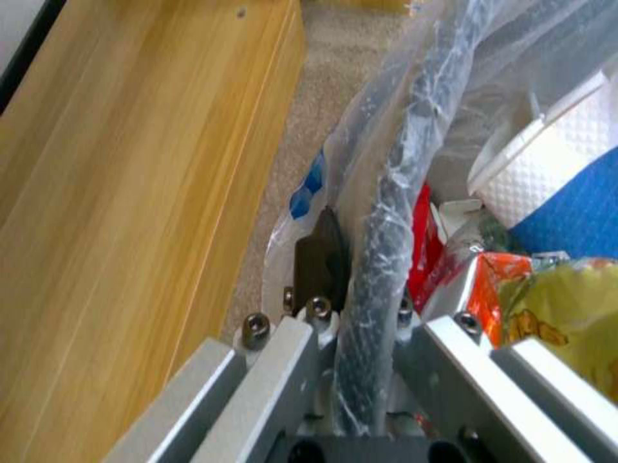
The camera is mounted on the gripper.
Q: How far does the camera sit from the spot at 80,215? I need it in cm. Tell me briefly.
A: 37.7cm or so.
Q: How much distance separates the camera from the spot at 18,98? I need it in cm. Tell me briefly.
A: Somewhere near 46.3cm.
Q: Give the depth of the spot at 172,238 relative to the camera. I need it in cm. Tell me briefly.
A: It's 35.1cm away.
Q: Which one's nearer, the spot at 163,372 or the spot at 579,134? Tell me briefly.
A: The spot at 579,134 is closer.
